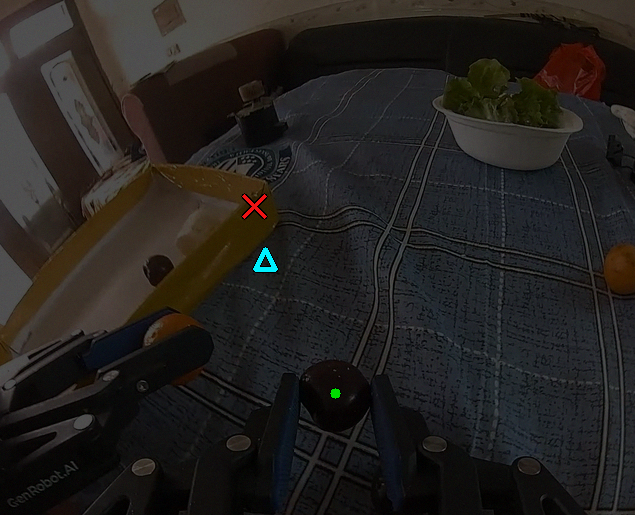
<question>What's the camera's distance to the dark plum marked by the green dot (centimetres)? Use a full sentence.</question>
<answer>From where the picture was taken, the dark plum marked by the green dot is about 10.4 centimetres away.</answer>
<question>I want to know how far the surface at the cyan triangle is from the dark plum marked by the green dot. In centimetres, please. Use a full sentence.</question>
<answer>The actual distance between the surface at the cyan triangle and the dark plum marked by the green dot is close to 16.1 centimetres.</answer>
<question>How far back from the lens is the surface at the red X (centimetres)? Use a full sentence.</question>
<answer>The distance between the lens and the surface at the red X is 24.7 centimetres.</answer>
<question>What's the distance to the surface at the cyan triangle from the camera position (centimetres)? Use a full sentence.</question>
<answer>The surface at the cyan triangle appears at a camera distance of 25.0 centimetres.</answer>
